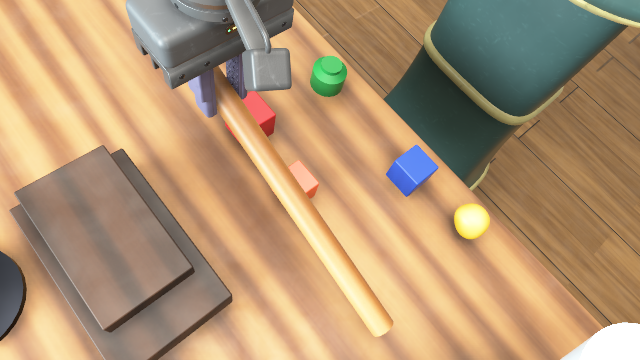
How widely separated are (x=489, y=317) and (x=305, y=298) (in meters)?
0.213

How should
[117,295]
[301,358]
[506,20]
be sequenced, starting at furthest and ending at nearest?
[506,20]
[301,358]
[117,295]

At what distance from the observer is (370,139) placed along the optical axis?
0.579 m

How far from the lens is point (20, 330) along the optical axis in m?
0.423

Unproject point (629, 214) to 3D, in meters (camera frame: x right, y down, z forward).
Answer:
(1.093, 0.122, 1.557)

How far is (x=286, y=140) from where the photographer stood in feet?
1.831

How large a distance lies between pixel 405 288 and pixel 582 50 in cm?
48.5

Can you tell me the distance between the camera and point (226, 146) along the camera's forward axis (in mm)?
541

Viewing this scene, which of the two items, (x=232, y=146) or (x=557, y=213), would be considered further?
(x=557, y=213)

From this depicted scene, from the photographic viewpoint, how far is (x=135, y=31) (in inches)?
11.80

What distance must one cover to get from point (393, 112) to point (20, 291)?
47.4cm

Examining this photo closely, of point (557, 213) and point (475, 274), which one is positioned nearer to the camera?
point (475, 274)

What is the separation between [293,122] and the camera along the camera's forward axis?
1.873ft

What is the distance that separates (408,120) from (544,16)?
399 mm

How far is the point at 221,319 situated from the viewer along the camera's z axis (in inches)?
17.99

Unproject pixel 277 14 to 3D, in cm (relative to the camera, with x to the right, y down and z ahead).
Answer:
(-3.2, -12.3, 32.8)

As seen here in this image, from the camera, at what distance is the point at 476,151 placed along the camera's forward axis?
0.965 meters

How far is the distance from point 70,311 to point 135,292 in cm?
9.8

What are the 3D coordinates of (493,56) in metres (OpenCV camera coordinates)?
(0.312, -0.222, 0.792)

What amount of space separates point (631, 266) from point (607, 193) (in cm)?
26.4

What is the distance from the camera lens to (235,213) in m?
0.507

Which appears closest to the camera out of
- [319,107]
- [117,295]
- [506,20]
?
[117,295]

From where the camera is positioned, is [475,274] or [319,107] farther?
[319,107]
